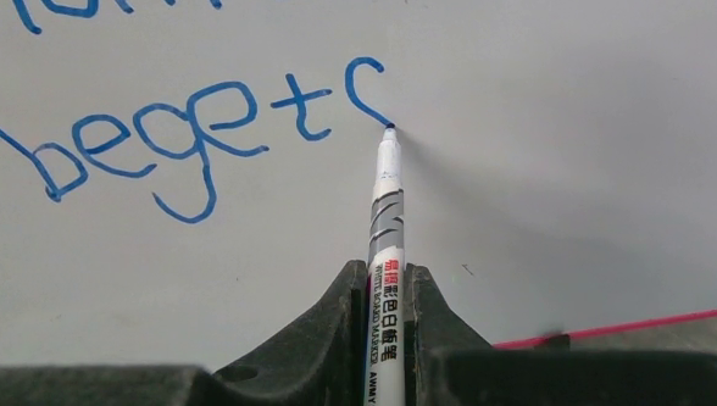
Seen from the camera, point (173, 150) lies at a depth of 19.1 cm.
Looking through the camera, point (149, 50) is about 16.8 cm away.
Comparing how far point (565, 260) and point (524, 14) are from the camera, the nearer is point (524, 14).
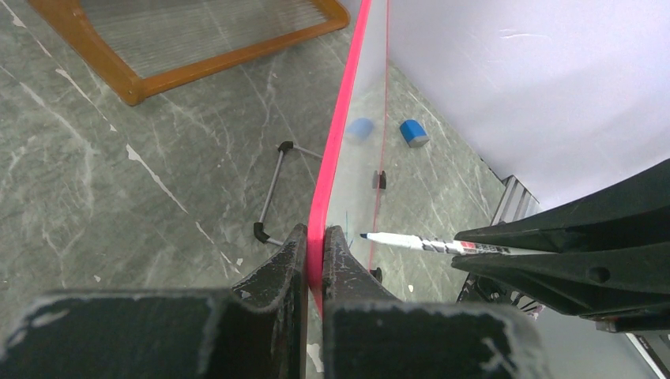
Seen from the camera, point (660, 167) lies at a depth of 15.5 cm.
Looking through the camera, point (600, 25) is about 59.7 cm away.
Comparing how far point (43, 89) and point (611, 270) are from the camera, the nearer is point (611, 270).
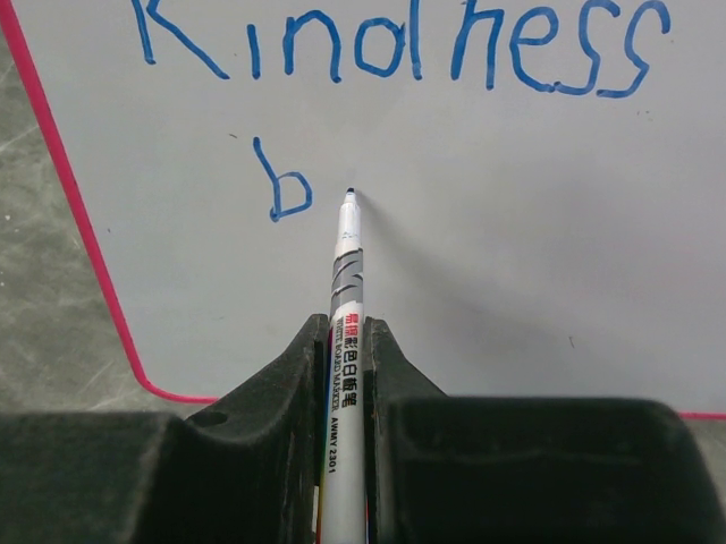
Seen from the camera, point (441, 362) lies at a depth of 26.9 cm.
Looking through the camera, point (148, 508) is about 3.1 cm away.
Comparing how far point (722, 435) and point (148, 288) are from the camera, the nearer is point (148, 288).
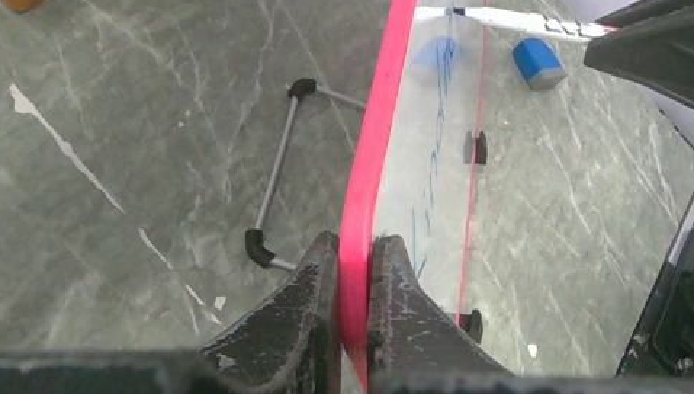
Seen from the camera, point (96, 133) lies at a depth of 39.0 cm.
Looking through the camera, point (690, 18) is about 24.0 cm away.
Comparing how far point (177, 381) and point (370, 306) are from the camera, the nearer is point (177, 381).
